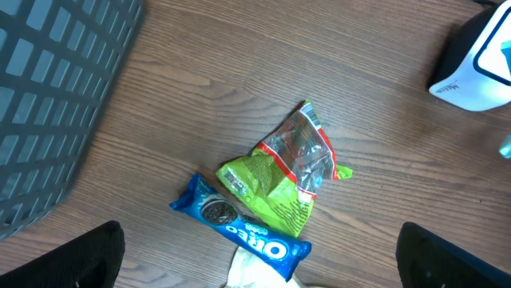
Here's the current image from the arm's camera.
Q: What is the remaining forward travel for the fingers to reach the snack bag at (274, 178)?
A: 22 centimetres.
Q: how much further forward from the gripper tips to the barcode at (307, 110)
A: 27 centimetres.
Q: vertical gripper-frame offset to the blue Oreo pack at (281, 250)?
A: Down by 20 centimetres.
Q: Exercise: find the lateral displacement from the fingertips to the blue Oreo pack.
A: Right by 3 centimetres.
Q: how much further does the gripper need to advance to be level with the blue Oreo pack
A: 17 centimetres.
Q: Horizontally speaking, is the snack bag at (274, 178) right of the tool tip? Write 1 for yes and 0 for no.
A: 1
Q: Is the barcode at (307, 110) to your left, gripper-wise? Write 1 for yes and 0 for no.
A: 0
